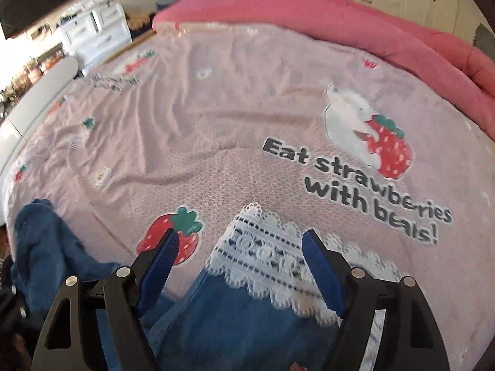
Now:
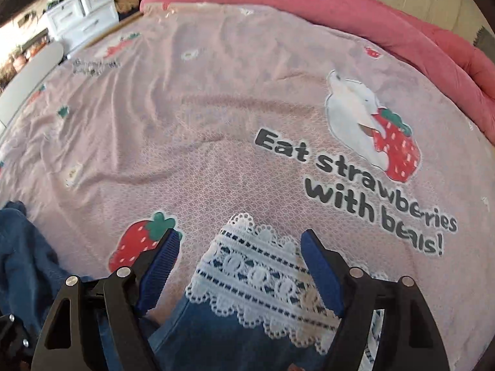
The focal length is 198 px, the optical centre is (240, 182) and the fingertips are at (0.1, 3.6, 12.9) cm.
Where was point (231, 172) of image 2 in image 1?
[243, 173]
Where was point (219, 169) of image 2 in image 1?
[233, 171]
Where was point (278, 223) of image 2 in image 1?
[282, 213]
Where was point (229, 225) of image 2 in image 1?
[241, 213]
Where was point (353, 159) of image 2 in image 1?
[347, 160]
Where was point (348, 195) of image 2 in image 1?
[342, 190]
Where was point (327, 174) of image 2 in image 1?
[324, 173]
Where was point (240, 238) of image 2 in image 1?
[251, 222]
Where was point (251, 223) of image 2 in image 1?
[259, 210]
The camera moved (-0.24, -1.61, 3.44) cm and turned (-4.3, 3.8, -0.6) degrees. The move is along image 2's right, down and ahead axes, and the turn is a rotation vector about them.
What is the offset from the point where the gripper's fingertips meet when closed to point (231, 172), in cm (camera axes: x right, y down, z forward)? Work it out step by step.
Same point in image 1: (243, 173)
Lens distortion: small
Without the rotation = (243, 173) rotated by (4.3, -3.8, 0.6) degrees = (230, 158)
Disparity in y = 158 − 172 = -14 px
Pixels from centre = 158 − 182 = -24 px
Depth = (focal length × move down − pixels from centre × move ahead) / disparity = (198 × (-1.61) − (-24) × 3.44) / (-14) = (-318.78 − (-82.56)) / (-14) = -236.22 / (-14) = 16.9 cm
Right of the camera = (x − centre x) × depth / focal length = (231 − 240) × 16.9 / 198 = -0.8 cm
Down from the camera = (y − centre y) × depth / focal length = (172 − 182) × 16.9 / 198 = -0.9 cm
Offset = (right, down, depth) − fingertips = (-0.8, -0.9, 16.9) − (0.1, 3.6, 12.9) = (-0.9, -4.5, 4.0) cm
Would the fingertips close on that exact spot? no
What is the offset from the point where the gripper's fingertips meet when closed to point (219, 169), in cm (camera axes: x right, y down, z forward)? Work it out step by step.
Same point in image 1: (233, 171)
Lens distortion: small
Without the rotation = (233, 171) rotated by (4.3, -3.8, 0.6) degrees = (220, 156)
Disparity in y = 156 − 169 = -13 px
Pixels from centre = 156 − 182 = -26 px
Depth = (focal length × move down − pixels from centre × move ahead) / disparity = (198 × (-1.61) − (-26) × 3.44) / (-13) = (-318.78 − (-89.44)) / (-13) = -229.34 / (-13) = 17.6 cm
Right of the camera = (x − centre x) × depth / focal length = (219 − 240) × 17.6 / 198 = -1.9 cm
Down from the camera = (y − centre y) × depth / focal length = (169 − 182) × 17.6 / 198 = -1.2 cm
Offset = (right, down, depth) − fingertips = (-1.9, -1.2, 17.6) − (0.1, 3.6, 12.9) = (-2.0, -4.8, 4.7) cm
Would the fingertips close on that exact spot? no
